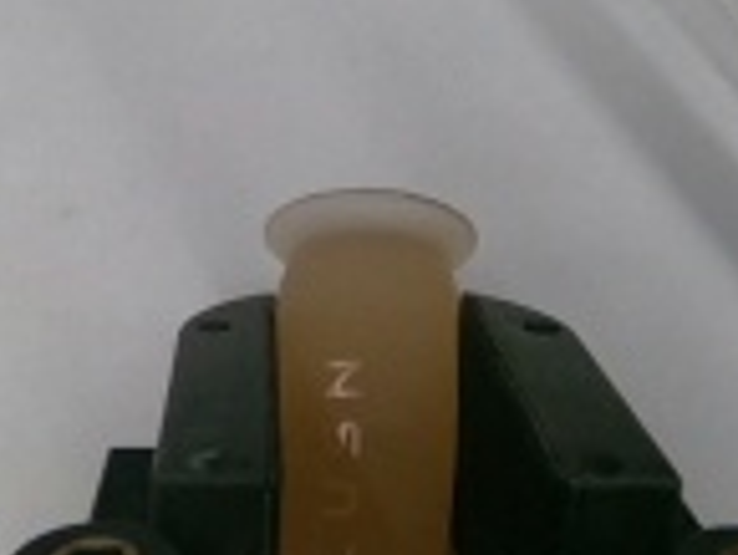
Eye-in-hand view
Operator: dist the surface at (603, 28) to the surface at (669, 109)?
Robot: 1.3 centimeters
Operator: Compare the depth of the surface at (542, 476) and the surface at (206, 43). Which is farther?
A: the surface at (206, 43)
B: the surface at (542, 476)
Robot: A
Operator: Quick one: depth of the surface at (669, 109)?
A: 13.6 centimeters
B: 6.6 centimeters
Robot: A
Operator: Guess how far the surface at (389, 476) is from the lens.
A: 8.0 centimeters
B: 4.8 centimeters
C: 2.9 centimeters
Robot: A
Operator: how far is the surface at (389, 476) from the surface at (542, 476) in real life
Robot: 1.3 centimeters
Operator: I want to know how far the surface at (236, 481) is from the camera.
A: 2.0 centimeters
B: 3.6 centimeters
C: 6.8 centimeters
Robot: C
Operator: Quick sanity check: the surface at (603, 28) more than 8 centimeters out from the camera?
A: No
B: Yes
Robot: B
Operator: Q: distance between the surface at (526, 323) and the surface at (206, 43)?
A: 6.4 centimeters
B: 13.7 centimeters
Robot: A
